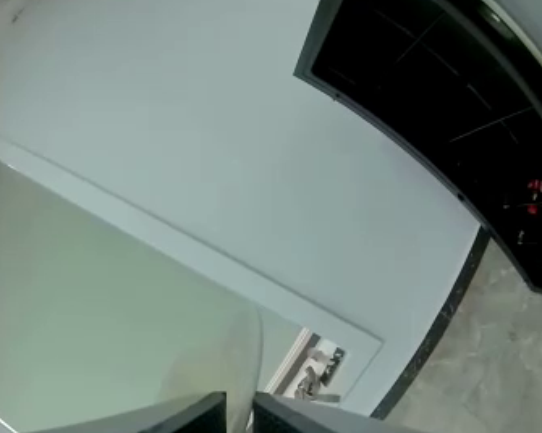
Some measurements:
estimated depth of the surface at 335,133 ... 866 millimeters
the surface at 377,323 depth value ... 821 millimeters
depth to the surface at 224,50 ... 852 millimeters
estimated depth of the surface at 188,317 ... 761 millimeters
